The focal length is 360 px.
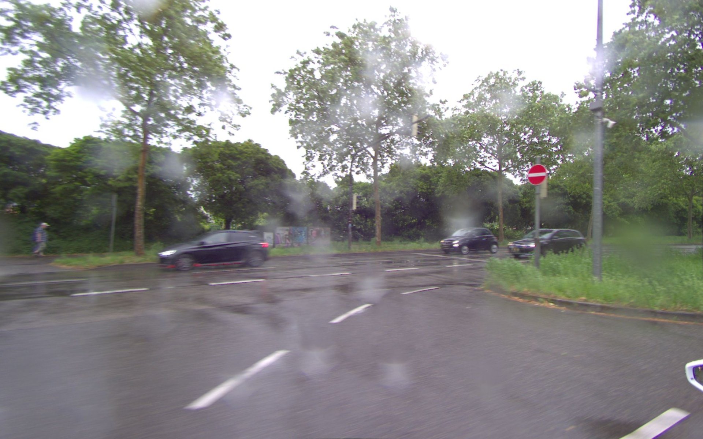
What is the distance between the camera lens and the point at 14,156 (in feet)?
61.3

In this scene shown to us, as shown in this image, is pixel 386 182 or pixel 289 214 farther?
pixel 386 182

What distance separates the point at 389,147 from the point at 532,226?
3025 centimetres

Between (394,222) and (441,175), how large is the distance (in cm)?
575

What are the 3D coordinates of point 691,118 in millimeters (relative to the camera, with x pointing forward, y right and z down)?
(15842, 14800, -4367)

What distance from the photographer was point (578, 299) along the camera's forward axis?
6971 millimetres

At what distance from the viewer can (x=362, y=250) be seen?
20.0m

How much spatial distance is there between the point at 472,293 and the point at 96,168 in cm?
1953

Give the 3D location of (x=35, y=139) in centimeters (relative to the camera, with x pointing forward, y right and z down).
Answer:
(1954, -1726, -429)

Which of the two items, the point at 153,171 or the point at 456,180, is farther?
the point at 456,180

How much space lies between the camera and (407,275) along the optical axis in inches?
437

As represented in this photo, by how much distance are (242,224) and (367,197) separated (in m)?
10.8

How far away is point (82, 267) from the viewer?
1404 centimetres

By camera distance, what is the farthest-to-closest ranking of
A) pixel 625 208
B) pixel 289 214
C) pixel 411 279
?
pixel 625 208 > pixel 289 214 > pixel 411 279

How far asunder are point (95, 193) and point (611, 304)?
73.3 ft

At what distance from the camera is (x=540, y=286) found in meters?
7.95

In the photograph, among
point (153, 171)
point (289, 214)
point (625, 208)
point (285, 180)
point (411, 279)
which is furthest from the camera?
point (625, 208)

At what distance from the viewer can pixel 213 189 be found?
21.0 metres

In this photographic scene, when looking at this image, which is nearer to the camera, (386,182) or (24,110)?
(24,110)

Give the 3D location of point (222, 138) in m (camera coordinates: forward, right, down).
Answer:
(21.87, -7.96, -4.86)

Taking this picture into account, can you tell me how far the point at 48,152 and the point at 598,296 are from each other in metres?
25.6

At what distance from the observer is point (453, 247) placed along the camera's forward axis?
2100 cm

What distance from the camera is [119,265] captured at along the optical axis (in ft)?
46.8
